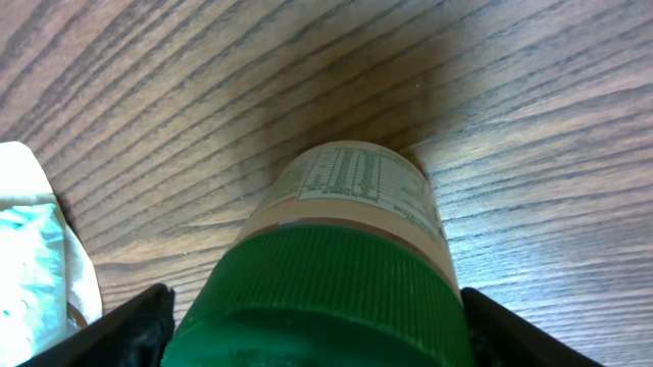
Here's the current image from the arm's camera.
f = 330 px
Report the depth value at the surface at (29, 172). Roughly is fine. 16 cm
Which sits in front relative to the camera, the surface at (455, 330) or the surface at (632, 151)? The surface at (455, 330)
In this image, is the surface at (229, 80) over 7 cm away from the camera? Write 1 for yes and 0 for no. 1
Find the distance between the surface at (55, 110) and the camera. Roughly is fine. 14 cm
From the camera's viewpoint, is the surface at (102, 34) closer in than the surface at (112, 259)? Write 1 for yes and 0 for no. 1
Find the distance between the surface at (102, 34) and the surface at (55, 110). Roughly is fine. 5 cm
